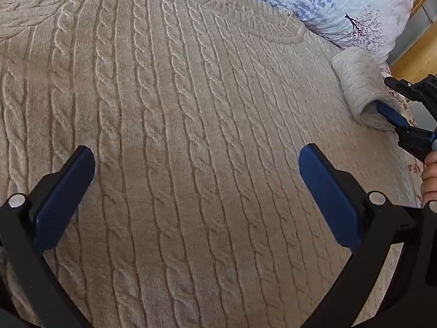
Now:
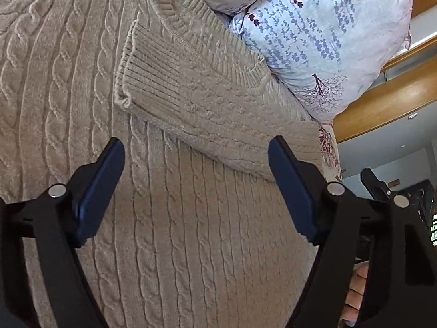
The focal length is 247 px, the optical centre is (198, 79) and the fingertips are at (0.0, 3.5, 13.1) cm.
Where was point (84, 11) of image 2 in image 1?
out of view
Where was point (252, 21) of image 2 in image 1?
out of view
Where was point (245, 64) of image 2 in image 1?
[277, 21]
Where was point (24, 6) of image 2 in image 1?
out of view
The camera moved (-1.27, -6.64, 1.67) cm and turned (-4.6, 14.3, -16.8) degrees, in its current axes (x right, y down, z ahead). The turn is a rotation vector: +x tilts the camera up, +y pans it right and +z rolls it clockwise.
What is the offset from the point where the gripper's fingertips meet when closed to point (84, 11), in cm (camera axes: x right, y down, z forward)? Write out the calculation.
Match in image 1: out of view, so can't triangulate
Depth by eye: about 15.6 cm
Right of the camera: about -8.0 cm
Down from the camera: about -4.8 cm
From the fingertips = (right, down, depth) - fingertips = (-8.0, -4.8, 15.6) - (0.0, 3.5, 13.1) = (-8.0, -8.3, 2.5) cm
Between the fingers? no
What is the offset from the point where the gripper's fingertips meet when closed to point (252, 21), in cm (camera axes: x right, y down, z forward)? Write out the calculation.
Match in image 1: out of view, so can't triangulate
Depth by eye: about 33.3 cm
Right of the camera: about 7.6 cm
Down from the camera: about -8.2 cm
From the fingertips = (right, down, depth) - fingertips = (7.6, -8.2, 33.3) - (0.0, 3.5, 13.1) = (7.6, -11.7, 20.2) cm
Between the fingers? no
